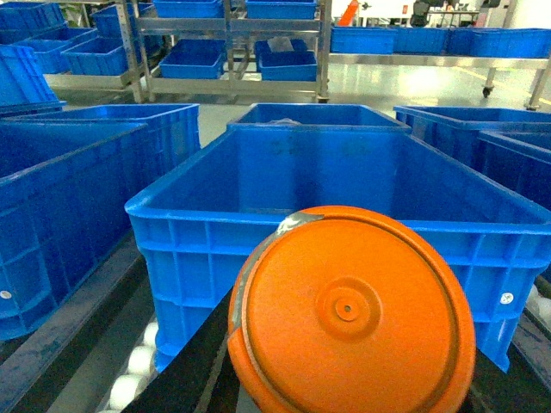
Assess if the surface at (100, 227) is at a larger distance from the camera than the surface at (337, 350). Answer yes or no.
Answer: yes
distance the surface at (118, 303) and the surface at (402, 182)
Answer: About 47.0 centimetres.
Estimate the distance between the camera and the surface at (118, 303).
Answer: That's 40.3 centimetres.
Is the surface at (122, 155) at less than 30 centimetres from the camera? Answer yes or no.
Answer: no
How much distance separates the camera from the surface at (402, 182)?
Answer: Around 59.4 centimetres.
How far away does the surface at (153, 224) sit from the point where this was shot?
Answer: It's roughly 24.7 centimetres from the lens.
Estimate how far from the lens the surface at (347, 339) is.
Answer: Its depth is about 6.2 centimetres.
